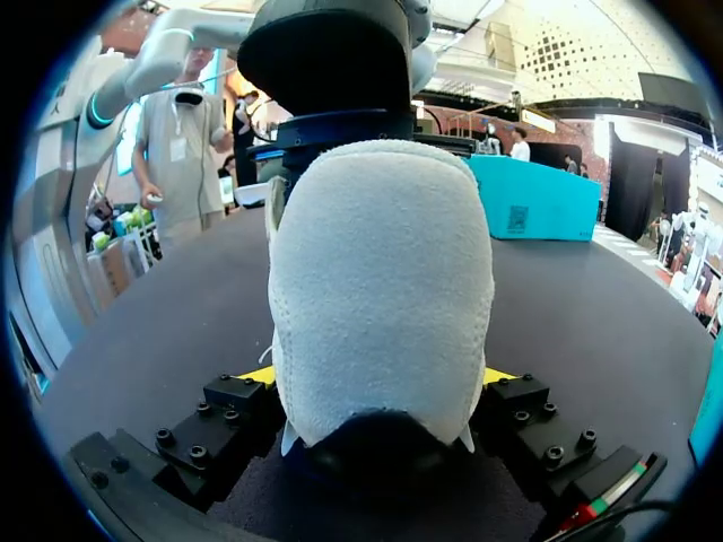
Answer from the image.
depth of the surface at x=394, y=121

about 10.1 centimeters

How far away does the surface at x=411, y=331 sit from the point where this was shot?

about 5.6 centimeters

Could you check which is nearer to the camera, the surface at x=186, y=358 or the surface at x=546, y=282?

the surface at x=186, y=358

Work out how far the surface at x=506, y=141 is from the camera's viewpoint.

about 498.3 centimeters

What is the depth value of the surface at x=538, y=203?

about 33.5 centimeters

